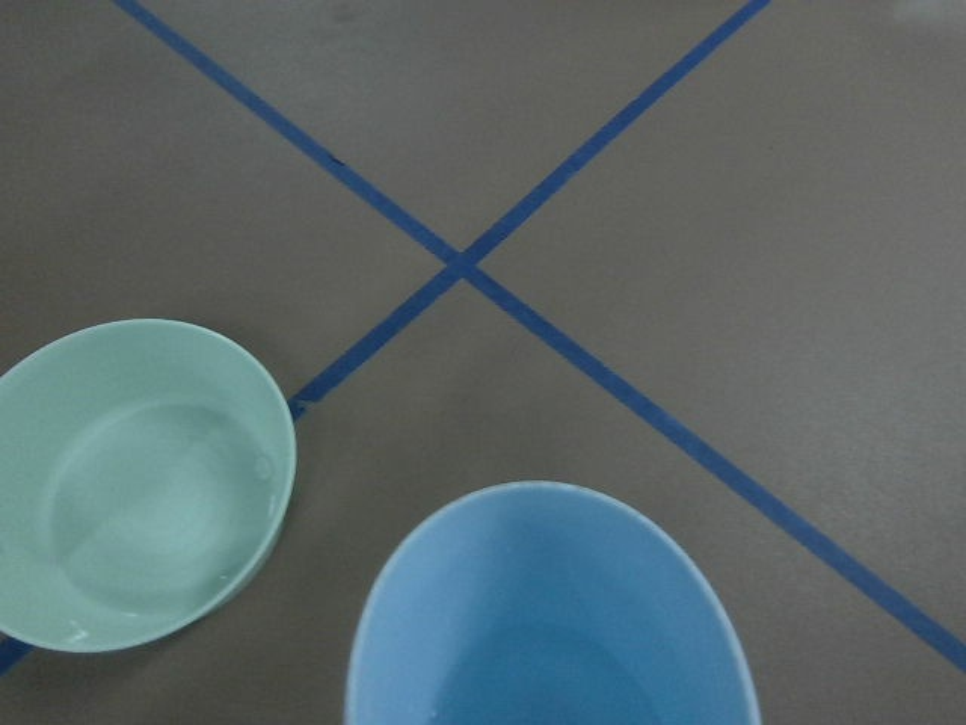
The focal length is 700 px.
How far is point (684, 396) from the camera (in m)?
0.316
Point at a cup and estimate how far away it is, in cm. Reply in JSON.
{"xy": [538, 604], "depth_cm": 18.1}
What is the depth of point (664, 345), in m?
0.328
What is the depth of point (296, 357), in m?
0.314
